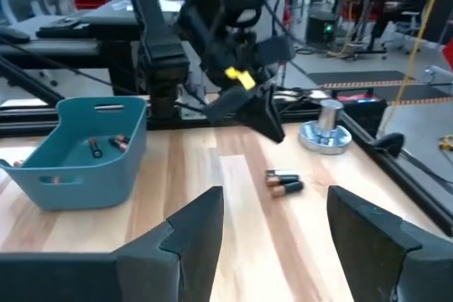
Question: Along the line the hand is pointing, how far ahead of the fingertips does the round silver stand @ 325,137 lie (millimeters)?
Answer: 391 mm

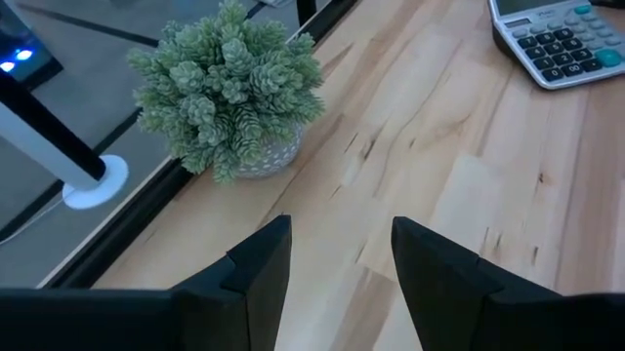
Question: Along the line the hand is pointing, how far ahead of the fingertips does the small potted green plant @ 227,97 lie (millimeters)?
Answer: 133 mm

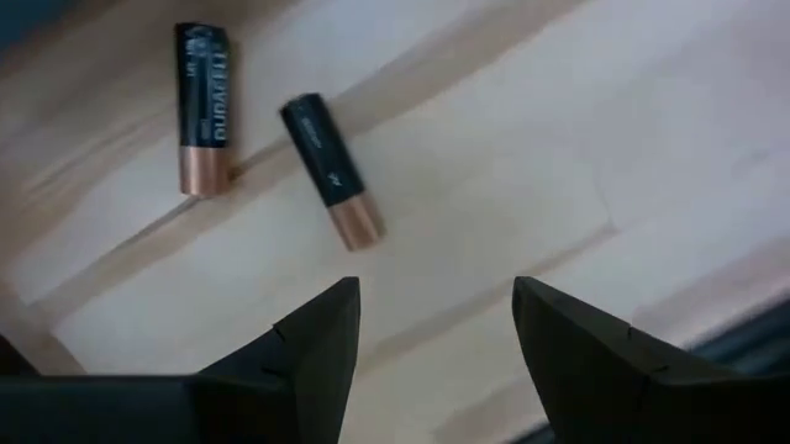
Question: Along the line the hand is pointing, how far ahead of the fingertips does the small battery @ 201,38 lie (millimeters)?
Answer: 36 mm

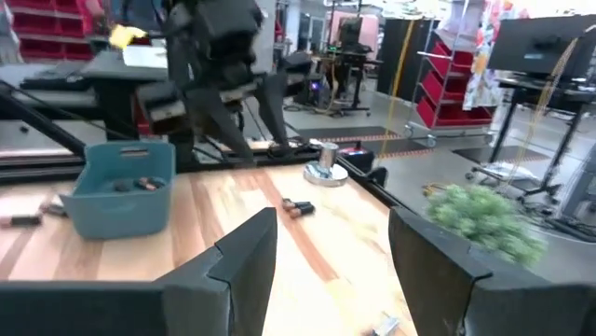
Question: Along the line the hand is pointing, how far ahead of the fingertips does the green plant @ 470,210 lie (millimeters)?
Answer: 225 mm

